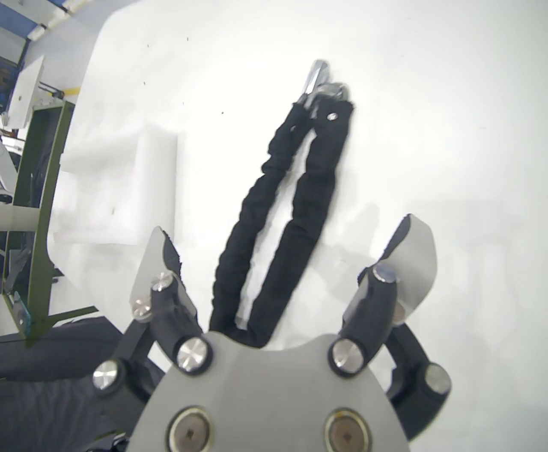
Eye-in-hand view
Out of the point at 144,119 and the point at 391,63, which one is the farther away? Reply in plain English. From the camera's viewpoint, the farther of the point at 144,119 and the point at 391,63 is the point at 144,119.
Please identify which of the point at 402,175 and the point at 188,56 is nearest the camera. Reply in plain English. The nearer to the camera, of the point at 402,175 and the point at 188,56, is the point at 402,175.
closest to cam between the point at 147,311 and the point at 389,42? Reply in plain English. Looking at the point at 147,311 and the point at 389,42, what sits nearer the lens is the point at 147,311.
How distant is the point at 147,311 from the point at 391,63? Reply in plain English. The straight-line distance between the point at 391,63 and the point at 147,311 is 26.2 centimeters.
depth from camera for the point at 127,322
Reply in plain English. The distance between the lens and the point at 127,322 is 30.5 centimeters.
